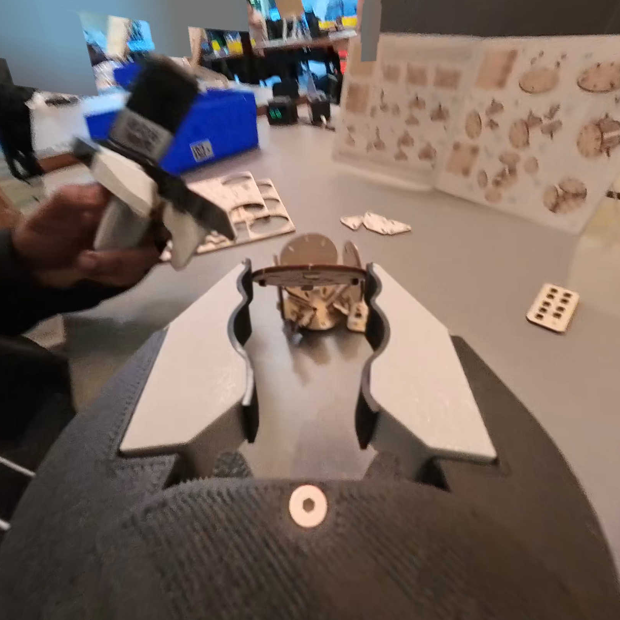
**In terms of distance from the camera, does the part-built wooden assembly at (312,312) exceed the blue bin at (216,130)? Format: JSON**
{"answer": false}

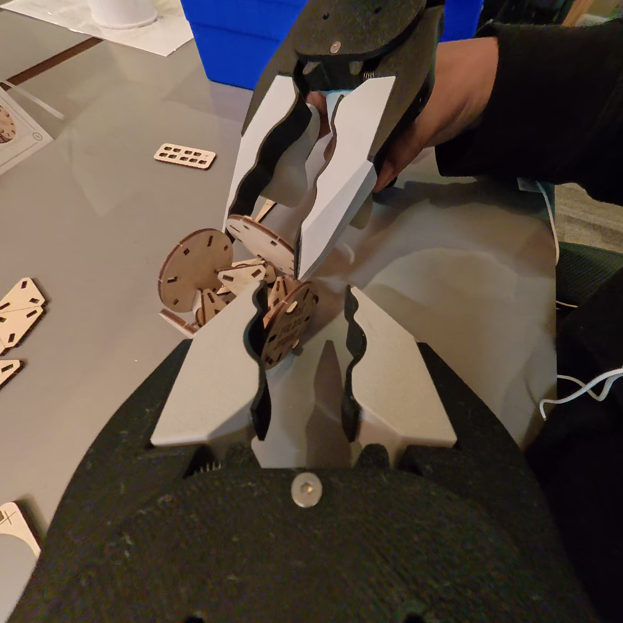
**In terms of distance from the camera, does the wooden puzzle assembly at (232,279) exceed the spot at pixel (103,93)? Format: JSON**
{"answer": false}

